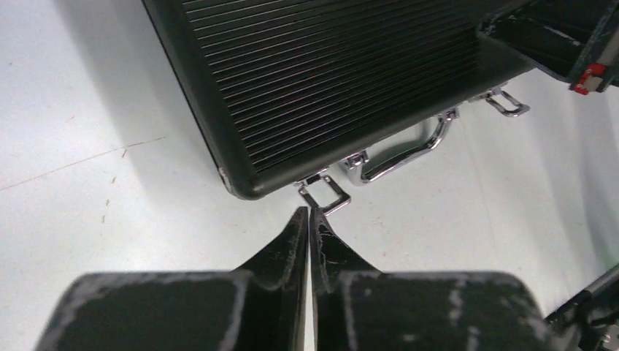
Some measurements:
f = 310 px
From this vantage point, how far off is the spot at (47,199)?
Approx. 19.9 centimeters.
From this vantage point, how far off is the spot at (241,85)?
Approx. 18.2 centimeters.
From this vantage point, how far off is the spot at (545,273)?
Approx. 37.2 centimeters.
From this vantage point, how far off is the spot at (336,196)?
Approx. 27.2 centimeters.
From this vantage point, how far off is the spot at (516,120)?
Approx. 36.2 centimeters.
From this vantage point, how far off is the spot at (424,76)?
Approx. 23.2 centimeters.
